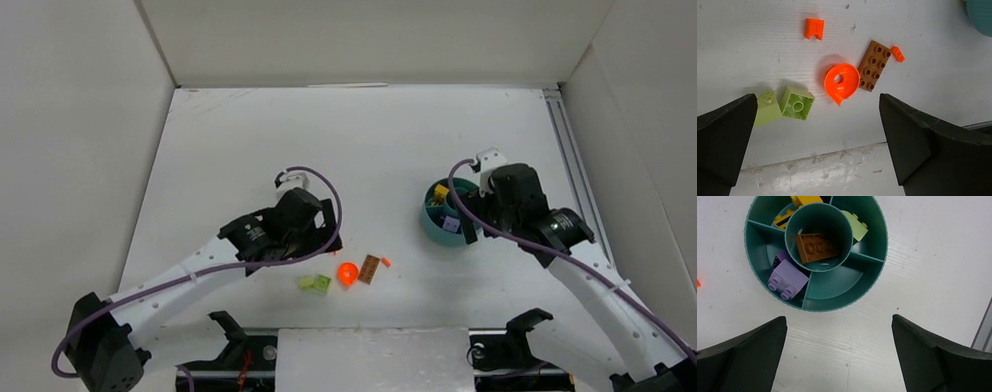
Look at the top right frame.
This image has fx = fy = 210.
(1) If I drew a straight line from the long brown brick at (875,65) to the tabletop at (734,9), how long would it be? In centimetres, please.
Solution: Roughly 18cm.
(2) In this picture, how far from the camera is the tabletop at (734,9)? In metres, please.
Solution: That's 0.20m.
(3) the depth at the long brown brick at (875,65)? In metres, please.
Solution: I'd say 0.27m.
